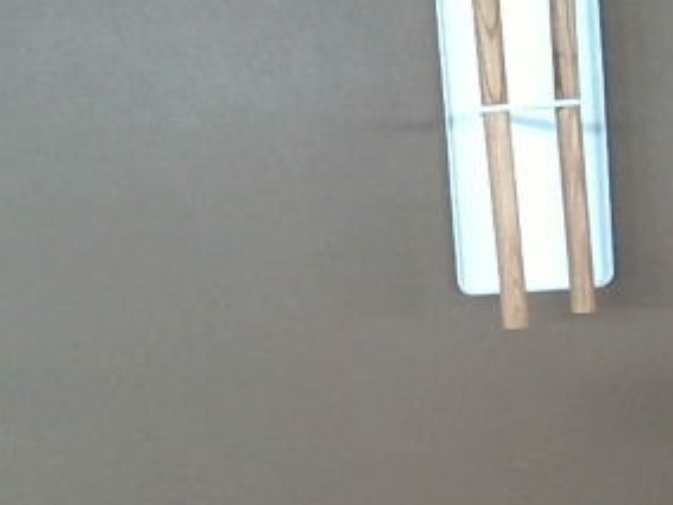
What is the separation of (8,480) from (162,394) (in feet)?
0.45

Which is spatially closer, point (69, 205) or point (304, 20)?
point (304, 20)

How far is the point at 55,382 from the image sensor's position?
697mm

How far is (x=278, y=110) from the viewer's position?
641 millimetres

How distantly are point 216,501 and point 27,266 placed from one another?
0.21 m

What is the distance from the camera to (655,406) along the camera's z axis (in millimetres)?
610

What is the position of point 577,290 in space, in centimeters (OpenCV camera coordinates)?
(13.9, 2.2, 51.8)

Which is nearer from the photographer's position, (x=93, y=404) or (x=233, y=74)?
(x=233, y=74)

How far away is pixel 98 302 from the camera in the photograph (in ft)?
2.24

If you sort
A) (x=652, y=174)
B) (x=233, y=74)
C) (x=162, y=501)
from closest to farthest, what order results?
1. (x=652, y=174)
2. (x=233, y=74)
3. (x=162, y=501)

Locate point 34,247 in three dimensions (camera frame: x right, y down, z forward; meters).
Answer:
(-0.210, -0.003, 0.688)

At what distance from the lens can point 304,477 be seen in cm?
66.8

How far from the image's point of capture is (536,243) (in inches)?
22.75

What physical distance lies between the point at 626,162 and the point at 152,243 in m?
0.33

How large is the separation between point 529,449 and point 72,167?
37.5 centimetres

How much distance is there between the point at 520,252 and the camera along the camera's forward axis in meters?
0.50

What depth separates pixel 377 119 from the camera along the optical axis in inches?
24.72

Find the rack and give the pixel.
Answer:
(524, 98)
